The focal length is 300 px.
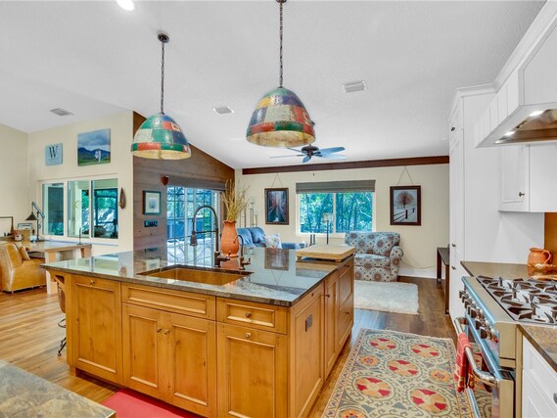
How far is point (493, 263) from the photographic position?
8.01 feet

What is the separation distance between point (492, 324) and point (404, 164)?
5.40m

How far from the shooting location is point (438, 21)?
2.41 metres

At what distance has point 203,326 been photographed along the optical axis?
182 centimetres

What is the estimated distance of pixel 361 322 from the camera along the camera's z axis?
369 cm

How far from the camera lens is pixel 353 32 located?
267cm

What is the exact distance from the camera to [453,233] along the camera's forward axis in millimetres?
3329

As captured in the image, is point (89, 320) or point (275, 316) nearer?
point (275, 316)

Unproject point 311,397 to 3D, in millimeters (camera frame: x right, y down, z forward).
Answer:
(217, 1227, 1975)

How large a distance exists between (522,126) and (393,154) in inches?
178

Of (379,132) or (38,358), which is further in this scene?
(379,132)

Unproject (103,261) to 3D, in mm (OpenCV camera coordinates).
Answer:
(-1485, 448, 2605)

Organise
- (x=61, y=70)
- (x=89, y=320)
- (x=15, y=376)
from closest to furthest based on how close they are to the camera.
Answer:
1. (x=15, y=376)
2. (x=89, y=320)
3. (x=61, y=70)

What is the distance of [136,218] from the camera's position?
5087 millimetres

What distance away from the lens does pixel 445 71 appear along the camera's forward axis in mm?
3034

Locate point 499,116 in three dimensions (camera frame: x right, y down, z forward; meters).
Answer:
(1.11, -0.47, 1.51)

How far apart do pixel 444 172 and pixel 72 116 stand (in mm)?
6971

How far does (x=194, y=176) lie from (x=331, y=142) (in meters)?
2.89

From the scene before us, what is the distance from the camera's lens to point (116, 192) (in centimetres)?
524

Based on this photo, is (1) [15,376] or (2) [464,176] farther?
(2) [464,176]

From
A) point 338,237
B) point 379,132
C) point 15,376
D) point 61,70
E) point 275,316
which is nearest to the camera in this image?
point 15,376

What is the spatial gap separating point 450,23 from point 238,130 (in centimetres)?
348

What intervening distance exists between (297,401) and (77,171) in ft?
18.8
